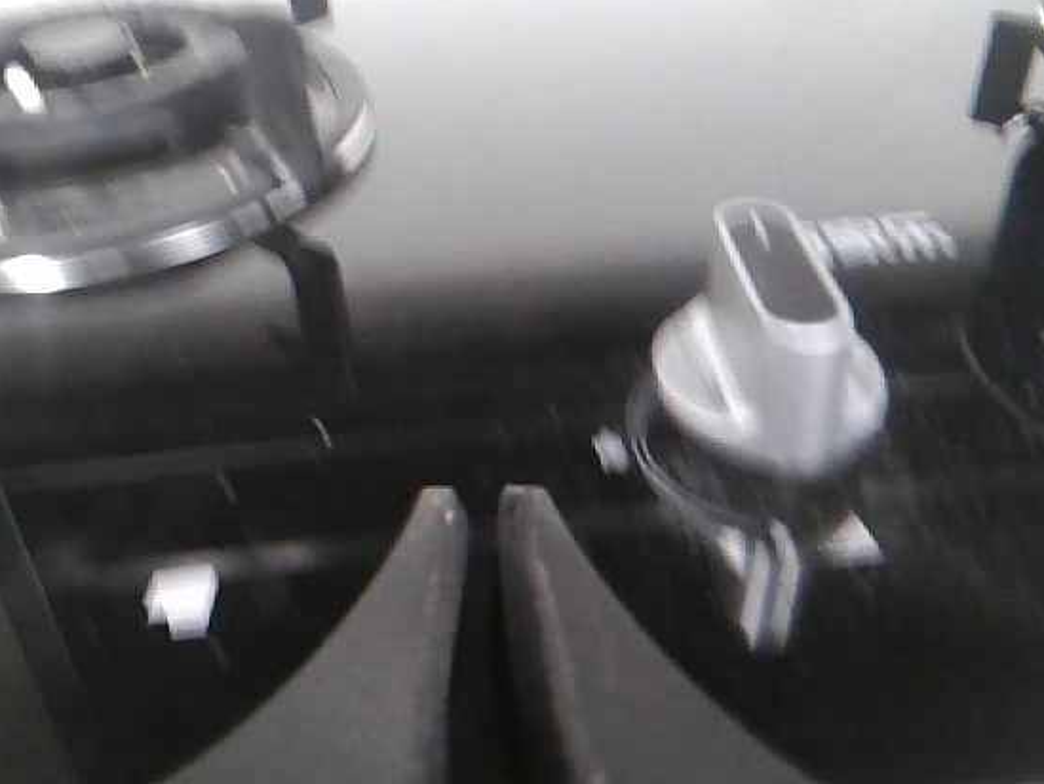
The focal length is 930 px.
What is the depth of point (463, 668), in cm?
15.3
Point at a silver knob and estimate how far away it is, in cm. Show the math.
Position in the image: (769, 375)
Endpoints: (664, 406), (843, 297)
Apparent size = √((843 − 664)² + (406 − 297)²) = 210 px
Actual size ≈ 4.0 cm
Depth = focal length × actual size / apparent size = 930 × 4.0 / 210 = 17.7 cm
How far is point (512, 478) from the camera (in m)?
0.19
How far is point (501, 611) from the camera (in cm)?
10.1
